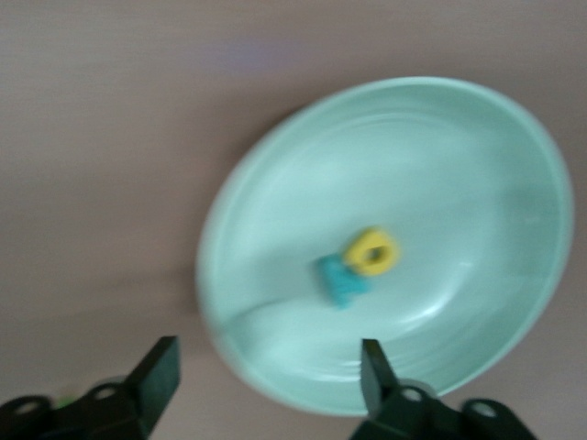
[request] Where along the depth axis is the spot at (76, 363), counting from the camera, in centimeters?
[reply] I'd say 21.4 cm.
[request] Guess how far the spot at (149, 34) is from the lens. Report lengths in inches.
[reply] That's 6.2 in.
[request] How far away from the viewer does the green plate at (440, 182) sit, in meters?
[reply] Its depth is about 0.197 m.
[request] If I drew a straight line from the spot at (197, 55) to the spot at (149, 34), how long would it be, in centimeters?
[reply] Looks like 2.2 cm.
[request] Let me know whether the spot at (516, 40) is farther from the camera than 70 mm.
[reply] Yep.
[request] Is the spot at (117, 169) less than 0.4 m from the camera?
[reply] Yep.
